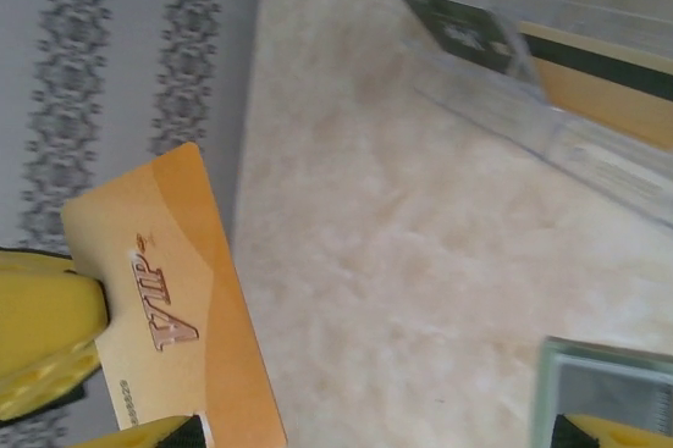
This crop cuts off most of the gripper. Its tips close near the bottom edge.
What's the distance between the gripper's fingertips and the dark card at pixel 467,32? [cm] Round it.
22 centimetres
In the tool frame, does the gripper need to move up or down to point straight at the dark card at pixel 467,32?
up
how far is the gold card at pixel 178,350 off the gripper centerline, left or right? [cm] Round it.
left 5 centimetres
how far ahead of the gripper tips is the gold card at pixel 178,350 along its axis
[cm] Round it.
4 centimetres
